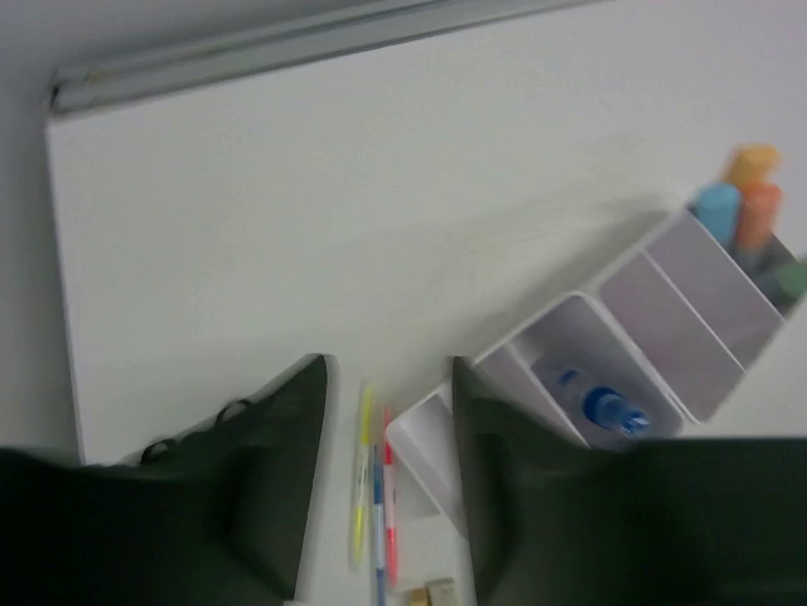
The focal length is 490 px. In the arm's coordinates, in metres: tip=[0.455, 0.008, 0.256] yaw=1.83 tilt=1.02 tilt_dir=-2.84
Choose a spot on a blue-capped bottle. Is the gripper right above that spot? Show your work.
Blue-capped bottle: at (603, 405)
Where the gripper would land: (420, 371)
Error right in the picture: about 0.108 m
Error up in the picture: about -0.020 m
Picture right, in the arm's axes = (cos(yaw), sin(yaw)) = (cos(1.83), sin(1.83)) = (-0.256, 0.967)
Picture up, in the arm's axes = (-sin(yaw), cos(yaw)) = (-0.967, -0.256)
Move = error right * picture right + error up * picture up = 0.108 * (-0.256, 0.967) + (-0.020) * (-0.967, -0.256) = (-0.008, 0.110) m
Target = tip + move = (0.455, 0.008) + (-0.008, 0.110) = (0.447, 0.118) m
Length of the move = sqrt((-0.008)^2 + 0.110^2) = 0.110 m
Lined up (within 0.02 m)? 0.110 >= 0.02, so no
